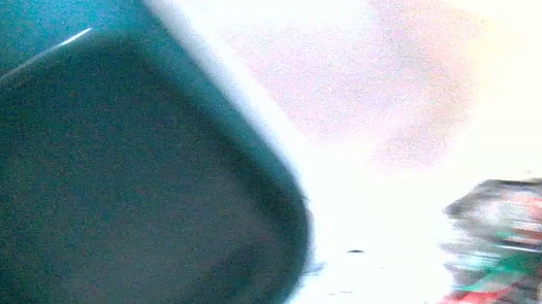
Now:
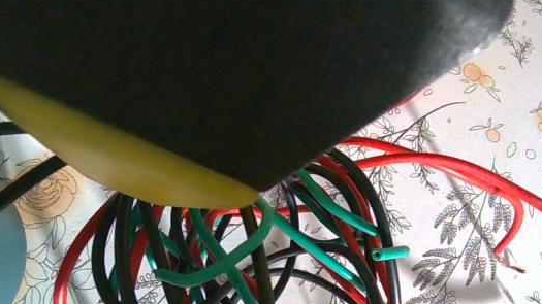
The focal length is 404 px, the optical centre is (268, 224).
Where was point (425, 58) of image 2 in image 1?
moved
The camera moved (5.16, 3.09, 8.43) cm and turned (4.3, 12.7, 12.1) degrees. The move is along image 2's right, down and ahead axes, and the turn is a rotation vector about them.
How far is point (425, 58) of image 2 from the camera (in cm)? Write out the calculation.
In image 1: it moved, so can't triangulate
Depth ~ 4.1 cm
